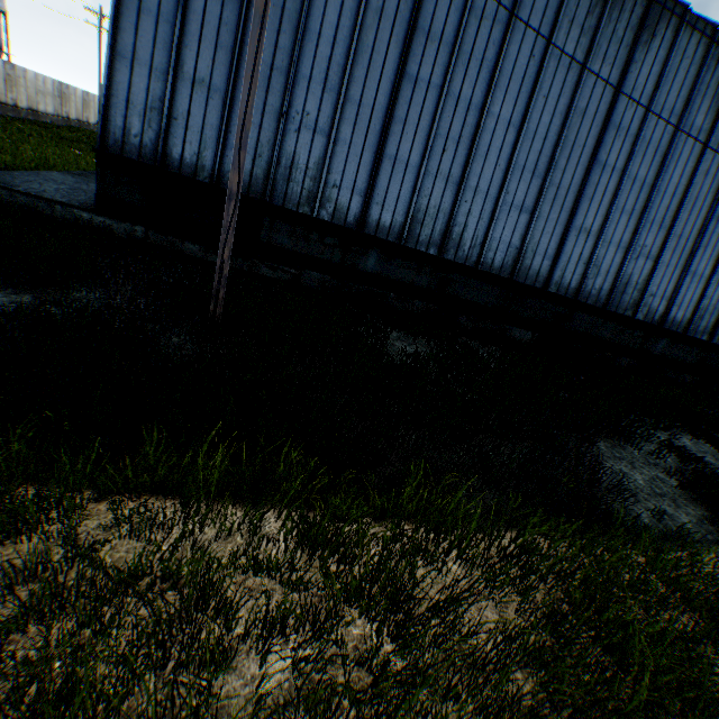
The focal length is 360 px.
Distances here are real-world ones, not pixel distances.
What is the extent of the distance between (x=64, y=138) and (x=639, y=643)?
39.2 m

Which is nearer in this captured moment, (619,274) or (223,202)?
(223,202)

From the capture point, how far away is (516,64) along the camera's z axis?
11.0 metres

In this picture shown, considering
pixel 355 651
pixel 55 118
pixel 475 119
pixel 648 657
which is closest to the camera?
pixel 355 651

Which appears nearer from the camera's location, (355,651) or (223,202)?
(355,651)

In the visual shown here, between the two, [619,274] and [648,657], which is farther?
[619,274]

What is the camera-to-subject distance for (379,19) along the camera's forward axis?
32.8 feet

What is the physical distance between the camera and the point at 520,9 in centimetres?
1067

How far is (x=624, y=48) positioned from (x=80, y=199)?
17.5m

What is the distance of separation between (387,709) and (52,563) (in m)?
2.65

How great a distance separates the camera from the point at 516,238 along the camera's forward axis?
12461 millimetres

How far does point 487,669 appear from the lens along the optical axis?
3.15 meters

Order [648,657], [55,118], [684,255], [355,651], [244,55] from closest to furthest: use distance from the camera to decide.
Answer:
[355,651]
[648,657]
[244,55]
[684,255]
[55,118]

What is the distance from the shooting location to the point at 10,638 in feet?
7.88

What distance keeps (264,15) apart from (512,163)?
9.31 meters

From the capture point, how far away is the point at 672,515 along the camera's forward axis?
20.9ft

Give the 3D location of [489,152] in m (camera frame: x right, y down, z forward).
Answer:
(4.16, -6.65, 11.53)

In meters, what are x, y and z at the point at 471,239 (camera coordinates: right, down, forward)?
(3.77, -4.04, 12.14)

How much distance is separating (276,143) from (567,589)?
11.7 meters

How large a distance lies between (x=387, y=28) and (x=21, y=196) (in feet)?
35.4

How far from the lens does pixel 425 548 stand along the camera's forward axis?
3902 millimetres

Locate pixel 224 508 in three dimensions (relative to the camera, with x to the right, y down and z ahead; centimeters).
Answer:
(-134, 147, 356)

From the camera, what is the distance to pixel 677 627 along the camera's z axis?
4199mm
